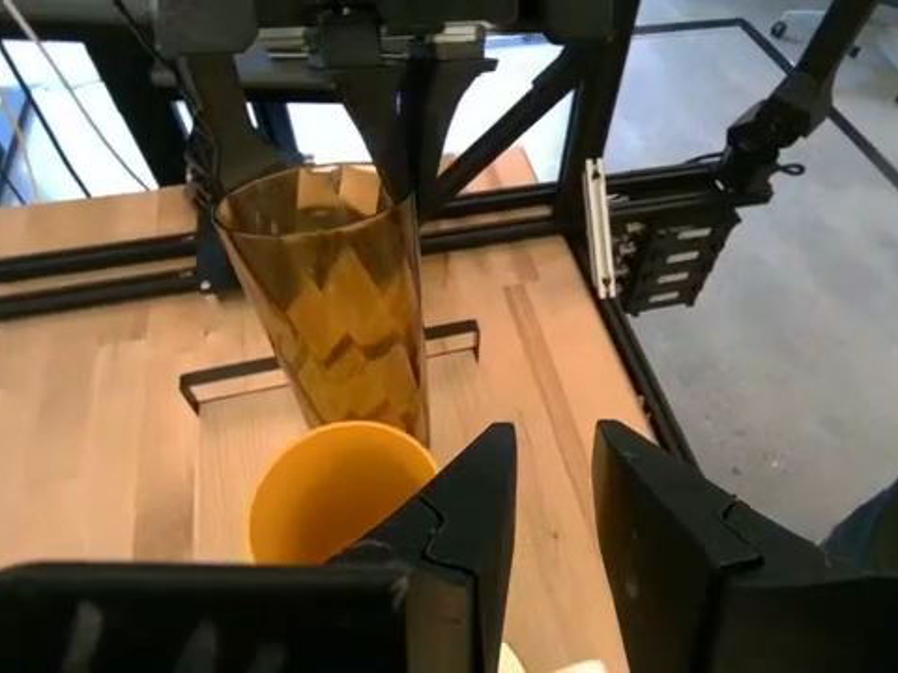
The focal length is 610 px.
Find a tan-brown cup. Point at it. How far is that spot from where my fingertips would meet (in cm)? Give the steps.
Where the fingertips would meet: at (557, 448), depth ≈ 11.0 cm
Tan-brown cup: at (318, 236), depth ≈ 24.6 cm
Forward = object depth - fingertip depth = 24.6 - 11.0 = 13.6 cm
Right of the fingertips ≈ -8.4 cm
Down from the fingertips ≈ -6.2 cm
Straight-line distance = √(forward² + right² + down²) = √(13.6² + (-8.4)² + (-6.2)²) = 17.1 cm
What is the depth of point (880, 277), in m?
1.816
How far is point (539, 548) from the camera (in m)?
0.520
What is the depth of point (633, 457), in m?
0.088
